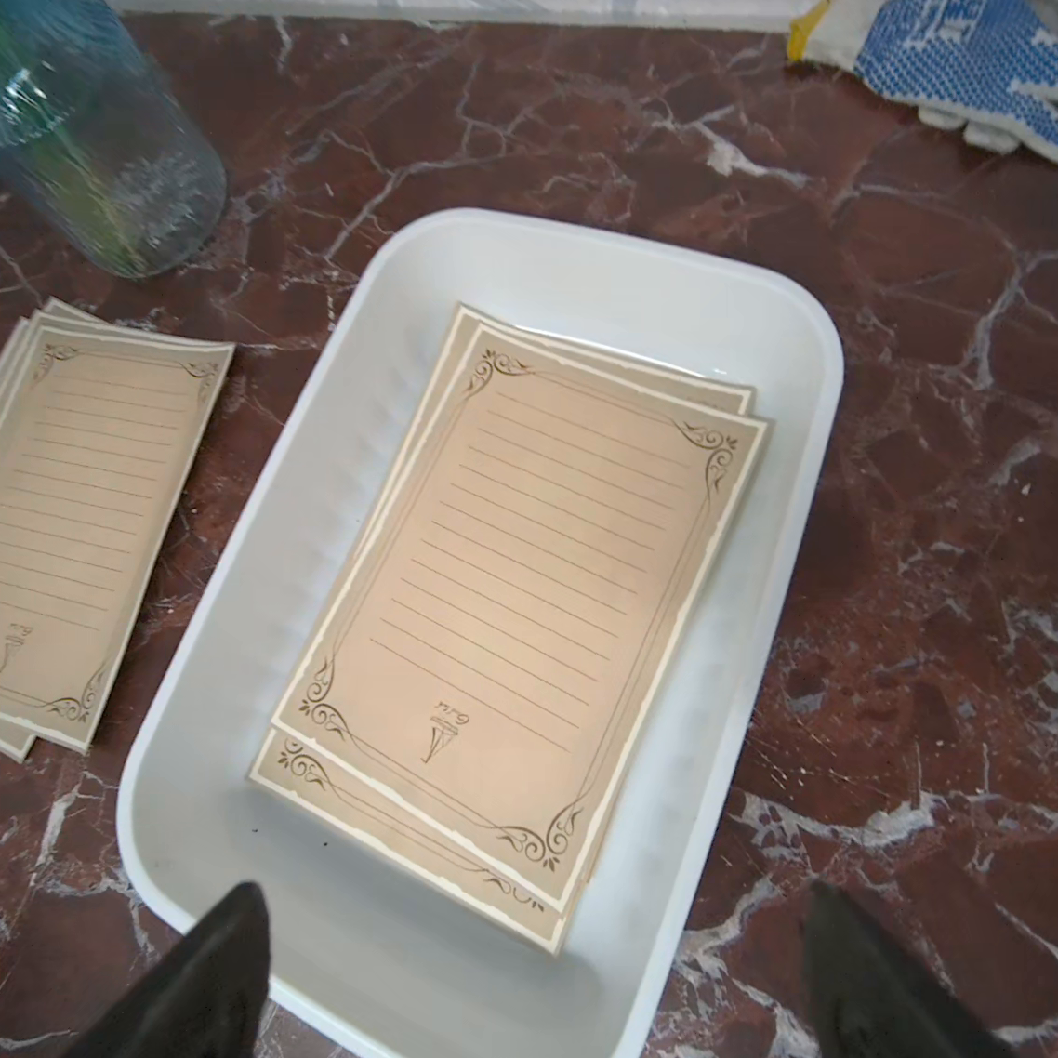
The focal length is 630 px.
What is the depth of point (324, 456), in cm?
33.9
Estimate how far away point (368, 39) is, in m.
0.500
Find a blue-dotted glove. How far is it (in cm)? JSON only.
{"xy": [957, 54], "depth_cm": 37.0}
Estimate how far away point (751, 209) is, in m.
0.392
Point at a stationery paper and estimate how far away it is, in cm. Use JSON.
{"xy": [480, 670], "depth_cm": 33.8}
